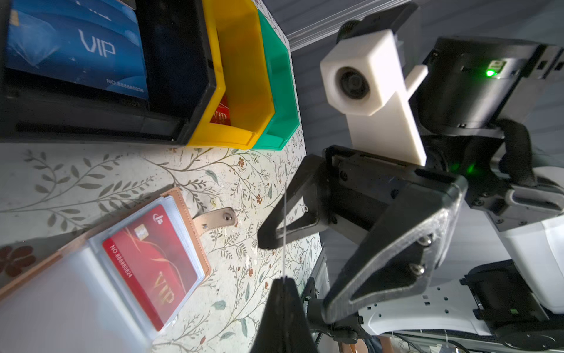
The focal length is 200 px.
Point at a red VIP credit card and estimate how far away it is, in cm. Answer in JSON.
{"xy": [145, 251], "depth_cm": 16.3}
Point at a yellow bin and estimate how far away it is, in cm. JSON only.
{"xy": [232, 16], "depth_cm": 26.6}
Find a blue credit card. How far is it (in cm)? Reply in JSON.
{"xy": [73, 41], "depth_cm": 13.0}
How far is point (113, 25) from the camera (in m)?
0.151
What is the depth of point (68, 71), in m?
0.128
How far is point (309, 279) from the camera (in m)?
0.544
